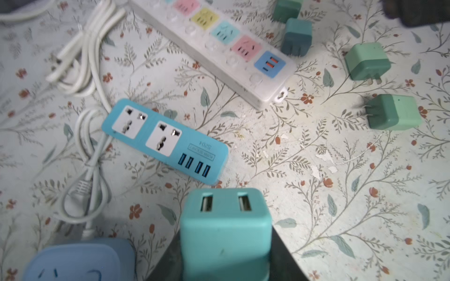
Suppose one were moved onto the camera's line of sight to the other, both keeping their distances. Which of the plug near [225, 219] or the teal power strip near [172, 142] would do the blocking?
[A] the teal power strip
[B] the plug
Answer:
[B] the plug
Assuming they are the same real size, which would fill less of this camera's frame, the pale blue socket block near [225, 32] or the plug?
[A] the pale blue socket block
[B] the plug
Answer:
[A] the pale blue socket block
